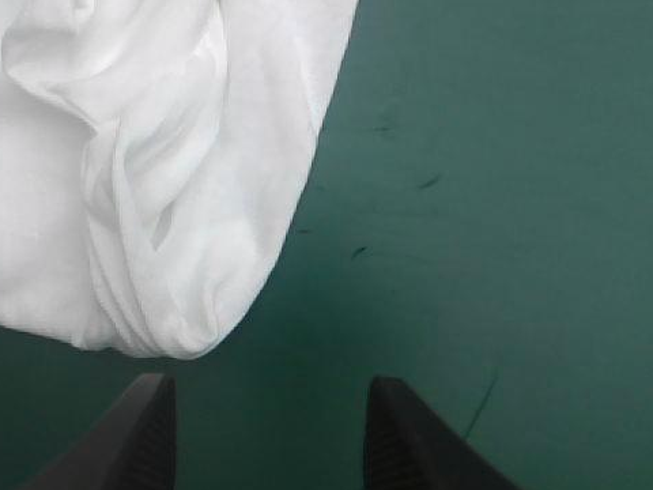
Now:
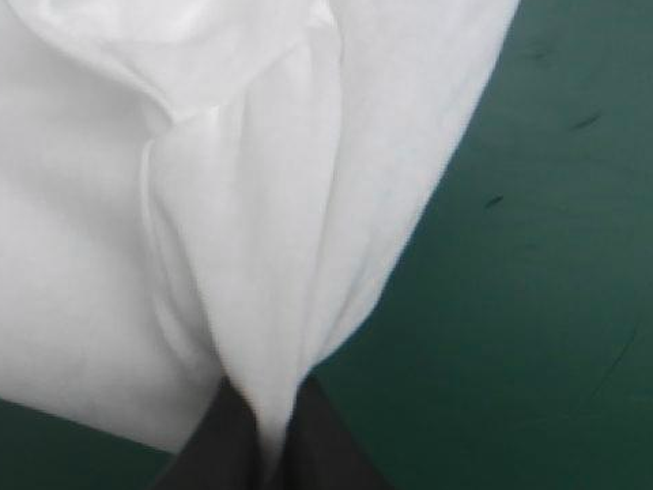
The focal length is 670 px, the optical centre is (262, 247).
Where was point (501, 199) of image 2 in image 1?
[362, 248]
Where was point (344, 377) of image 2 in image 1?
[229, 421]
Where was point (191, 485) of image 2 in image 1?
on the gripper
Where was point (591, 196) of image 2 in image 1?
[437, 246]
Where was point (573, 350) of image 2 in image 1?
[434, 388]
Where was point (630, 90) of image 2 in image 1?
[460, 157]
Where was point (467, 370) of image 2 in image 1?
[341, 411]
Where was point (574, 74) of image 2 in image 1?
[414, 143]
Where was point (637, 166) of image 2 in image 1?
[472, 221]
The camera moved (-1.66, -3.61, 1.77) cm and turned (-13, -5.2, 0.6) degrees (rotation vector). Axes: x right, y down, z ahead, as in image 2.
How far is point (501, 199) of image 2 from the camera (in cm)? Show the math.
In image 1: (362, 248)
Lens distortion: small
Without the rotation = (362, 248) rotated by (13, 5.2, -0.6) degrees = (428, 90)
Disparity in y = 90 - 199 = -109 px
Pixels from centre = 90 - 247 = -157 px
Depth = (focal length * move down - pixels from centre * move ahead) / disparity = (670 * (-3.61) - (-157) * 1.77) / (-109) = (-2418.7 - (-277.89)) / (-109) = -2140.81 / (-109) = 19.6 cm
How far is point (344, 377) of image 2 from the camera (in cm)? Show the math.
In image 1: (229, 421)
Lens distortion: small
Without the rotation = (229, 421) rotated by (13, 5.2, -0.6) degrees = (291, 265)
Disparity in y = 265 - 377 = -112 px
Pixels from centre = 265 - 247 = 18 px
Depth = (focal length * move down - pixels from centre * move ahead) / disparity = (670 * (-3.61) - 18 * 1.77) / (-112) = (-2418.7 - 31.86) / (-112) = -2450.56 / (-112) = 21.9 cm
